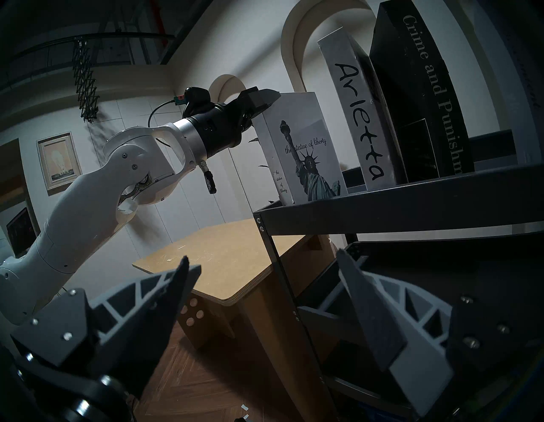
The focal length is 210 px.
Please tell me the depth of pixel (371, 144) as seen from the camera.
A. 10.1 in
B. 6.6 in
A
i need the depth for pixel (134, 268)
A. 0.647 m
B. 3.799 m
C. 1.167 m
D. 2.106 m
D
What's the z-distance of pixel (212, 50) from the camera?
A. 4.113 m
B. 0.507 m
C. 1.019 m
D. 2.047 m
D
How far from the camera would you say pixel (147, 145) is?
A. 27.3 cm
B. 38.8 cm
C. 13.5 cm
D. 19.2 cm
A
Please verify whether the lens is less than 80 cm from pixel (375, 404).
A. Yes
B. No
A
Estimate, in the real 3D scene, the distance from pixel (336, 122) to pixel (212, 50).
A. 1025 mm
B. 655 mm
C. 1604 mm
C
